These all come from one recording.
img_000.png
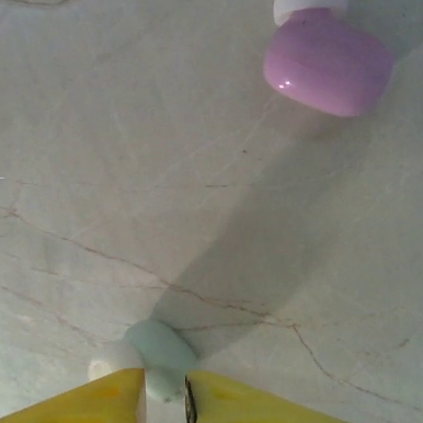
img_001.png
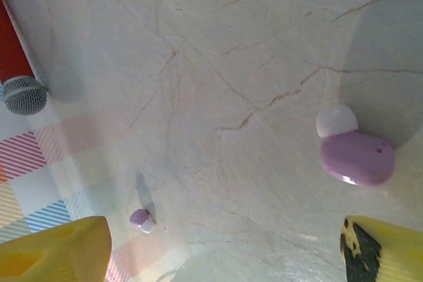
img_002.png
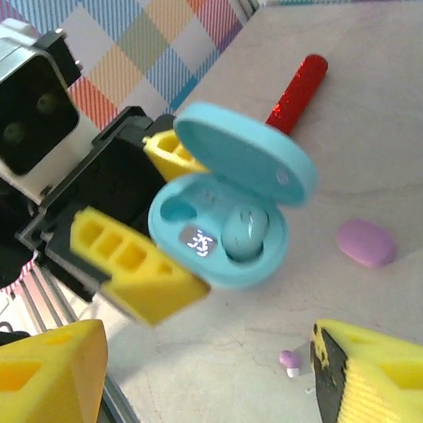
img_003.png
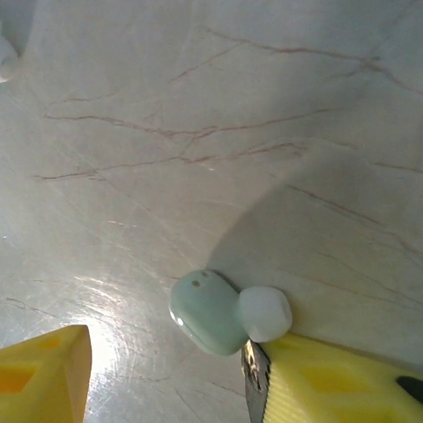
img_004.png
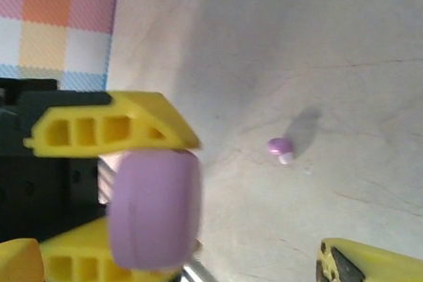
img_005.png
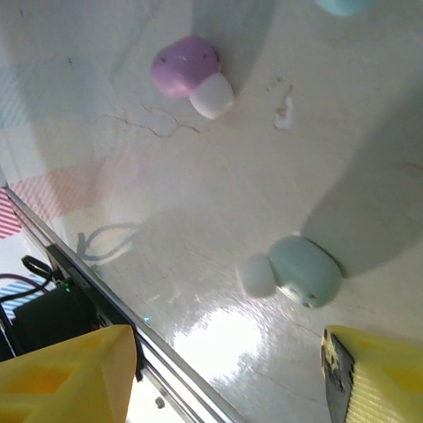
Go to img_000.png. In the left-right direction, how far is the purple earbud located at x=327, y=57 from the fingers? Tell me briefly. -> Approximately 26 mm to the right.
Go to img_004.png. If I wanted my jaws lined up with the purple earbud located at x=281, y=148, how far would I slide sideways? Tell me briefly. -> 92 mm to the right.
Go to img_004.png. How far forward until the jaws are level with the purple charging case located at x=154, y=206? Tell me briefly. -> 27 mm.
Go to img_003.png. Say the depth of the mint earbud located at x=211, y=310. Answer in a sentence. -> The camera is 83 mm from the mint earbud located at x=211, y=310.
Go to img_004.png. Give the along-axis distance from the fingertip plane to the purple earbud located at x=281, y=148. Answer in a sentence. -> It's 210 mm.
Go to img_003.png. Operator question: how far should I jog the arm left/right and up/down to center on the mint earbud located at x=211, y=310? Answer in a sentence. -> Go 11 mm to the right and 15 mm up.
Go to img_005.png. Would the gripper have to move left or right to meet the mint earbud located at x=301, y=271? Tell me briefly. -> Should be right.
